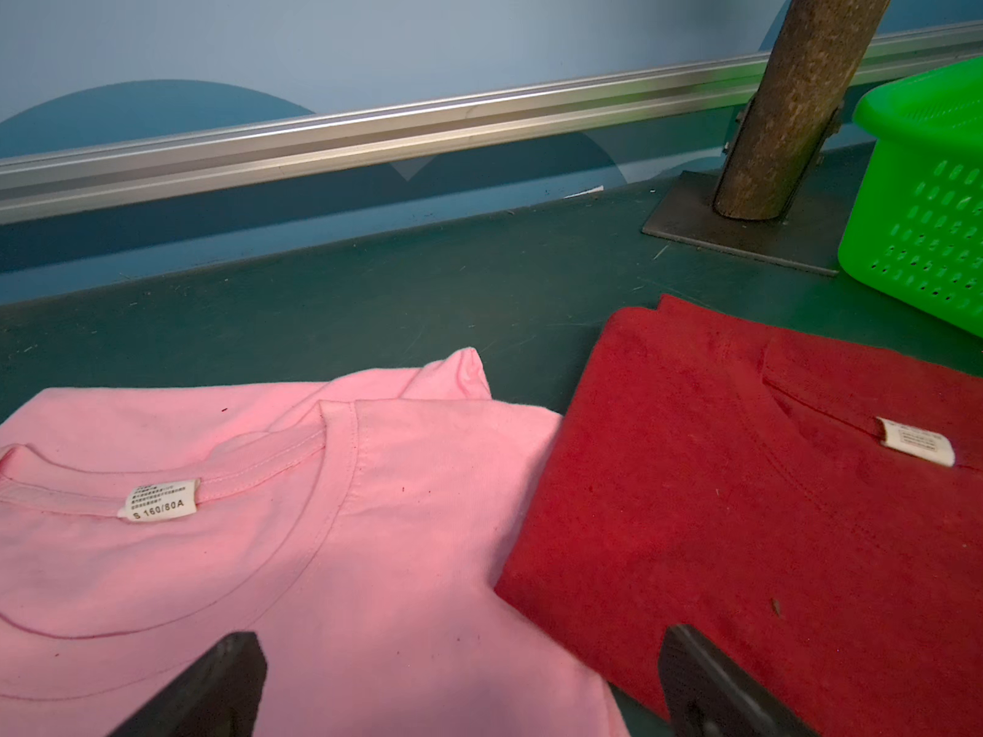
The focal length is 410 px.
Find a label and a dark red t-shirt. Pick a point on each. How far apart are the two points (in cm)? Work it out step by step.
Label: pixel (156, 502), depth ≈ 19.1 cm
Dark red t-shirt: pixel (730, 510), depth ≈ 17.3 cm
Difference across the image ≈ 25.4 cm
Depth difference = 19.1 - 17.3 = 1.8 cm
Total distance = √(difference across the image² + depth difference²) = √(25.4² + 1.8²) = 25.5 cm
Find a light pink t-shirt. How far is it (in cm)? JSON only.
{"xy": [341, 546], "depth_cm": 17.1}
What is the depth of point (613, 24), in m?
0.350
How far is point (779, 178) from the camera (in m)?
0.319
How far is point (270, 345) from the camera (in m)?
0.270
